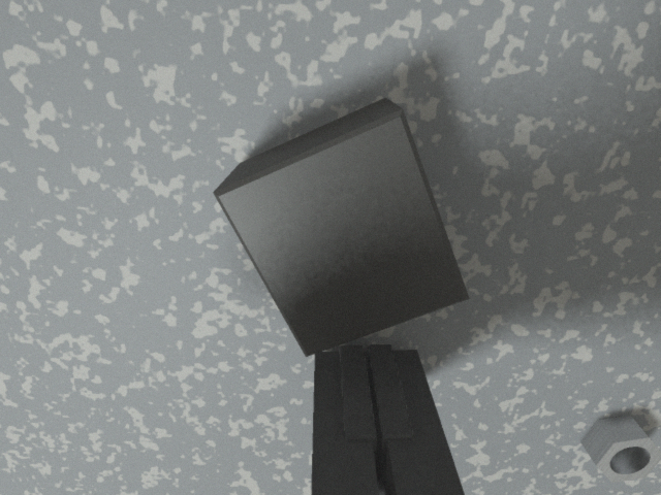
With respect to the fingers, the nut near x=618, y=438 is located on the right.
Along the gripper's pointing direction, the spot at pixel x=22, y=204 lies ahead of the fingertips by 0.2 inches.
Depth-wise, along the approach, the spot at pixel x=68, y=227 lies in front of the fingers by 0.2 inches.
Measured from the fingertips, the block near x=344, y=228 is 2.1 inches away.
